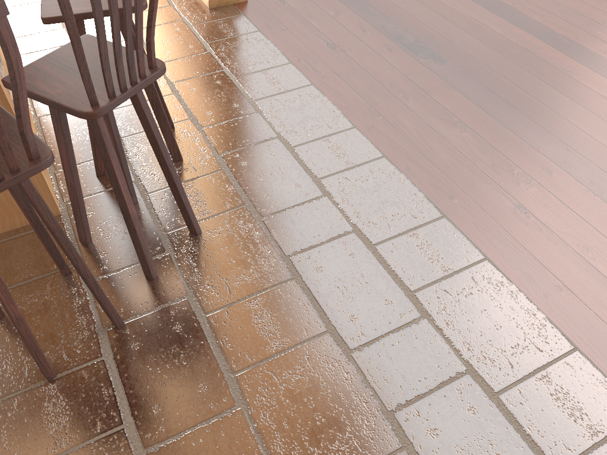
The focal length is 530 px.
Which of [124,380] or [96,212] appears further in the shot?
[96,212]

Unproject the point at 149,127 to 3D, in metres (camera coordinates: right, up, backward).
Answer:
(-0.59, 0.38, -2.02)

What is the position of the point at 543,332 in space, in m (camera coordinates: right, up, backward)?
(0.96, -0.42, -2.11)

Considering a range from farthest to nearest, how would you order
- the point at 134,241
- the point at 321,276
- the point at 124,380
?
the point at 321,276, the point at 134,241, the point at 124,380

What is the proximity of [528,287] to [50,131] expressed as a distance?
2652 mm

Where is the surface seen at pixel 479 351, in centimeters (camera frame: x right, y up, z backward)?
(69, -48, -204)

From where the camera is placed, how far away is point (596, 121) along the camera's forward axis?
10.2 feet

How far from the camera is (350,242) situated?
2.43 metres

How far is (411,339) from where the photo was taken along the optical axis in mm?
2079

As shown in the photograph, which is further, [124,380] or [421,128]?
[421,128]

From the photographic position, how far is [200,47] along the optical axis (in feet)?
12.1

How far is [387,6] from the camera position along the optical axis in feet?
13.6

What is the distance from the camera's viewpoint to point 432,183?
2710 millimetres

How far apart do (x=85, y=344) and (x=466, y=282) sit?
62.7 inches

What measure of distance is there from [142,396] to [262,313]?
55 cm

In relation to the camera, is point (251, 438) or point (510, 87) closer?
point (251, 438)

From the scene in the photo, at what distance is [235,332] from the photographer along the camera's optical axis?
210 cm

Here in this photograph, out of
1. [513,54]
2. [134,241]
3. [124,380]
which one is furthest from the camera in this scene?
[513,54]

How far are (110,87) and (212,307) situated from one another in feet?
3.12

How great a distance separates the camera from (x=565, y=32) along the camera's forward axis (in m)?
3.86

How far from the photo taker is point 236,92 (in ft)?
10.8

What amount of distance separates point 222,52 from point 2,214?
187 cm

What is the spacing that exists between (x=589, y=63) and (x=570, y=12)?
788mm
